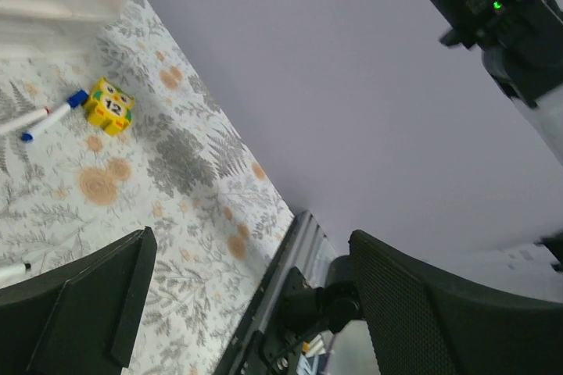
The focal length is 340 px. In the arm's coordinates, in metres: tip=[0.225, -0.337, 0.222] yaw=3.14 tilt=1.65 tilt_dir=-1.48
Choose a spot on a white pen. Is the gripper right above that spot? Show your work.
White pen: at (74, 101)
Spot straight below the gripper: (30, 353)
Gap right in the picture ≈ -0.079 m, after correcting for the viewing angle (in raw pixels, the point is right of the landing spot)
Gap up in the picture ≈ 0.245 m
Picture right, in the arm's axes = (cos(yaw), sin(yaw)) = (cos(3.14), sin(3.14)) = (-1.000, 0.002)
Picture up, in the arm's axes = (-sin(yaw), cos(yaw)) = (-0.002, -1.000)
Move = gap right × picture right + gap up × picture up = -0.079 × (-1.000, 0.002) + 0.245 × (-0.002, -1.000) = (0.079, -0.245) m
New position = tip + move = (0.225, -0.337) + (0.079, -0.245) = (0.304, -0.582) m
Length of the move = √(0.079² + (-0.245)²) = 0.257 m
Lined up (within 0.02 m)? 0.257 ≥ 0.02, so no
